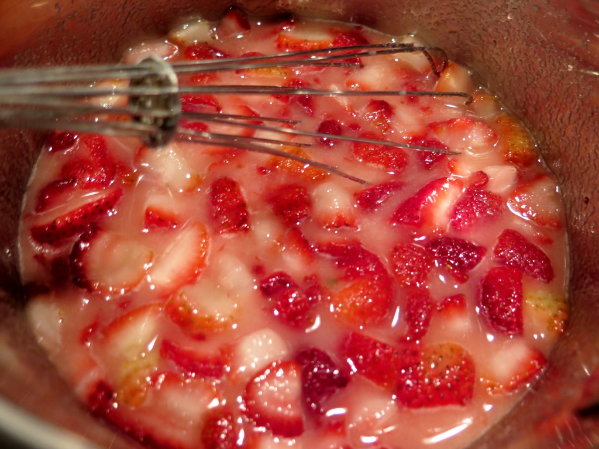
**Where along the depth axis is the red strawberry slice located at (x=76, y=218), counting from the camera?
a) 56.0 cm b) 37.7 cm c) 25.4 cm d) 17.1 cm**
c

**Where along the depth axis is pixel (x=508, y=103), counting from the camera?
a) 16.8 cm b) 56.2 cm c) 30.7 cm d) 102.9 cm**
c

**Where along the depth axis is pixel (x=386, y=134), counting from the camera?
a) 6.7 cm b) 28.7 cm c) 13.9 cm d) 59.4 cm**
b

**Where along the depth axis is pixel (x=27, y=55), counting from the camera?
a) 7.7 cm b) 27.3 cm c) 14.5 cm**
b

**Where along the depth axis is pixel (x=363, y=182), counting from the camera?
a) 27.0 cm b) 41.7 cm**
a

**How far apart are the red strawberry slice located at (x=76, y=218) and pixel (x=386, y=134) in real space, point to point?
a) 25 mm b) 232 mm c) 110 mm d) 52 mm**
c

